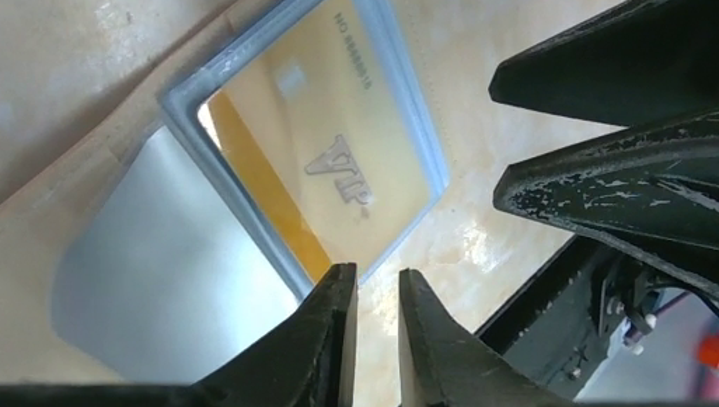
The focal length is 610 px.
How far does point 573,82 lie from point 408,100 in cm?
5.5

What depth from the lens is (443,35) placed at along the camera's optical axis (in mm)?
214

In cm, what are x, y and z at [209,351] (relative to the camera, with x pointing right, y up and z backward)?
(-4.5, -4.4, -18.1)

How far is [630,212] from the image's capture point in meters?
0.14

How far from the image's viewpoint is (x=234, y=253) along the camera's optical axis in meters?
0.17

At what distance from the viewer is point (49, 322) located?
5.64 inches

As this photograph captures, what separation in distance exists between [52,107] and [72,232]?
0.03 m

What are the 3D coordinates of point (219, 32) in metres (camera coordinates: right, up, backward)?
(-0.035, 0.042, -0.151)

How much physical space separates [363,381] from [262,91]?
136 mm

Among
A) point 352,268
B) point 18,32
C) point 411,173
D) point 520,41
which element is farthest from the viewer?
point 520,41

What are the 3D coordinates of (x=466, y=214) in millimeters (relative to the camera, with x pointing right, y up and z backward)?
(46, -5, -262)

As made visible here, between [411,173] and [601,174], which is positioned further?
[411,173]

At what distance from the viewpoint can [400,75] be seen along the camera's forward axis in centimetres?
18.9

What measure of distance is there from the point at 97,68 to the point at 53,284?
0.05 meters

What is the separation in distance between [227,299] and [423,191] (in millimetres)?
79

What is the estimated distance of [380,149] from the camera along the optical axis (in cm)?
19.3

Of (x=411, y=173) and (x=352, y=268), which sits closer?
(x=352, y=268)

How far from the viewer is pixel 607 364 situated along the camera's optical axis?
0.47 metres

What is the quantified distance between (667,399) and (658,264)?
64.2 cm

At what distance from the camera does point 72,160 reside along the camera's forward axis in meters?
0.14

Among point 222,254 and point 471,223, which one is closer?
point 222,254

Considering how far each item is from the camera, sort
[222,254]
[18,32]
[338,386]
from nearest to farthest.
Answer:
[338,386]
[18,32]
[222,254]

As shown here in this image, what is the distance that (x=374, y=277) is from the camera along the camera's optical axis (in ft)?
0.75
